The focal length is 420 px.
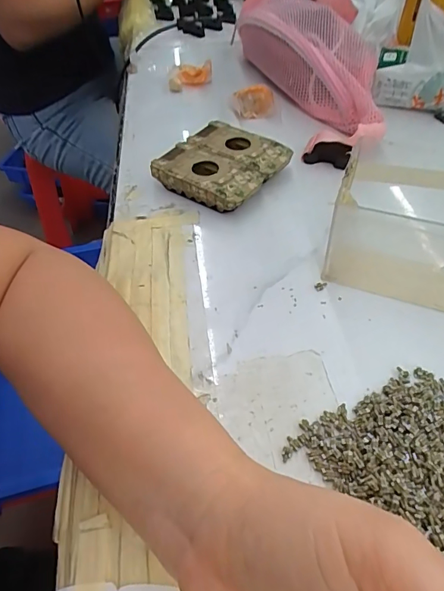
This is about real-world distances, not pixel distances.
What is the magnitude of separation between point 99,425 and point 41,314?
3.31 inches

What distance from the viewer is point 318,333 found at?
289mm

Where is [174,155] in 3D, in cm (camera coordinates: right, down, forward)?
(-4.4, -13.1, 39.4)

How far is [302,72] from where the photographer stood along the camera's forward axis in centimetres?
47.6

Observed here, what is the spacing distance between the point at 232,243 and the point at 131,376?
181 mm

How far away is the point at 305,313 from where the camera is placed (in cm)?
30.2

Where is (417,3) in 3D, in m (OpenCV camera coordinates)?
(0.207, -0.309, 0.448)

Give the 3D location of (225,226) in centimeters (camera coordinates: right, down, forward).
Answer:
(0.3, -6.0, 36.8)

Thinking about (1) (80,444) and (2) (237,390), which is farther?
(2) (237,390)

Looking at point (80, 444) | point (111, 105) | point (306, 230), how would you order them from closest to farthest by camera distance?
point (80, 444), point (306, 230), point (111, 105)

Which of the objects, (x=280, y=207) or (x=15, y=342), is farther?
(x=280, y=207)

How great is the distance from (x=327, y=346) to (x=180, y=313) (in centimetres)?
10.5

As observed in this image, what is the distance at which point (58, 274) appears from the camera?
259mm

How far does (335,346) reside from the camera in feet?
0.93

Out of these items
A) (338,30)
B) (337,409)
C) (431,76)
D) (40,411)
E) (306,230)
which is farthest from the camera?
(338,30)

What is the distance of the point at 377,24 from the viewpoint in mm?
590

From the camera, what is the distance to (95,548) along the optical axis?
0.21 m

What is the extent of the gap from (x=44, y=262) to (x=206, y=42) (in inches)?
22.44

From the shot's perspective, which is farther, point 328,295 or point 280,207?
point 280,207

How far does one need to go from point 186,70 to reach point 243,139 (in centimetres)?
18.7

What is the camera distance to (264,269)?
330 mm

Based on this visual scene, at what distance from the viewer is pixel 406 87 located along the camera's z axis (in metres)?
0.46

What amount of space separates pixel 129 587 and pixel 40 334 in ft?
0.43
